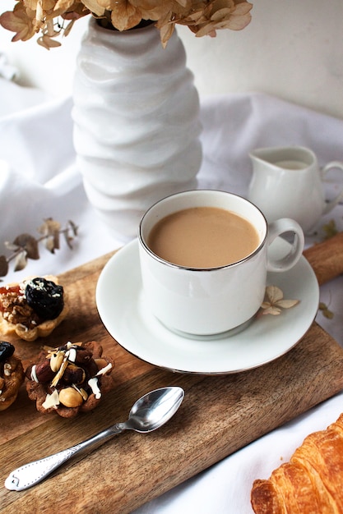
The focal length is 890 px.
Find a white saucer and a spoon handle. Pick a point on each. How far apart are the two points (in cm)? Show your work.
White saucer: at (205, 348), depth ≈ 57.8 cm
Spoon handle: at (56, 461), depth ≈ 52.3 cm
Offset across the image ≈ 10.9 cm
Depth offset = 57.8 − 52.3 = 5.5 cm
Total distance = √(offset across the image² + depth offset²) = √(10.9² + 5.5²) = 12.2 cm
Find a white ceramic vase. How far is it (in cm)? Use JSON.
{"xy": [133, 122], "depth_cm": 63.5}
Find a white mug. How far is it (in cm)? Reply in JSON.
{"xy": [212, 285], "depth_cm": 54.9}
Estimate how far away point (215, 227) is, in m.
0.598
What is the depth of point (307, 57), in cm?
70.6
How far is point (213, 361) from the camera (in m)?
0.564
